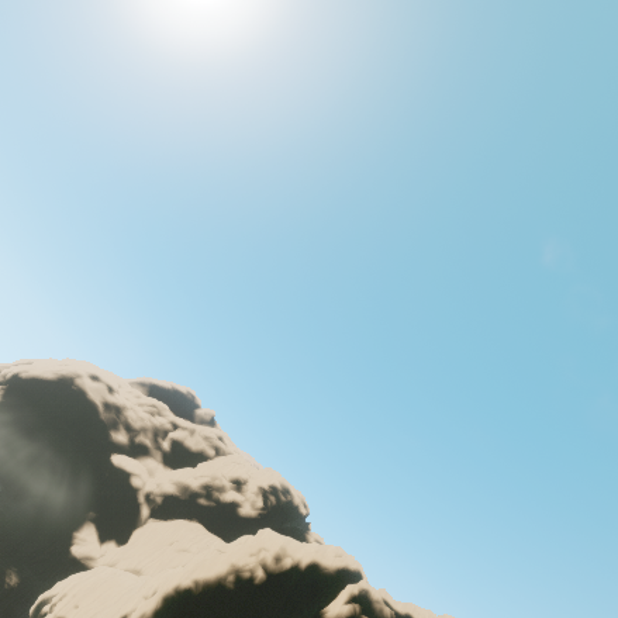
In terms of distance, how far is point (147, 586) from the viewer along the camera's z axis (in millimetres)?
36256

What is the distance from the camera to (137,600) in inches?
1372

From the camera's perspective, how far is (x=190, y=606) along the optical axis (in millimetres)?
32256

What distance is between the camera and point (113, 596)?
157ft

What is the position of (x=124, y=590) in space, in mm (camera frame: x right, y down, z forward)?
(-20733, 31157, 48834)

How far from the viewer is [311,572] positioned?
1374 inches

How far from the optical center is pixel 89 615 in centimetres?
4408

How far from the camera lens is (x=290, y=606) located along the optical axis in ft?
112

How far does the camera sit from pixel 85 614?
145 ft

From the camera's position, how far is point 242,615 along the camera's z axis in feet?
108
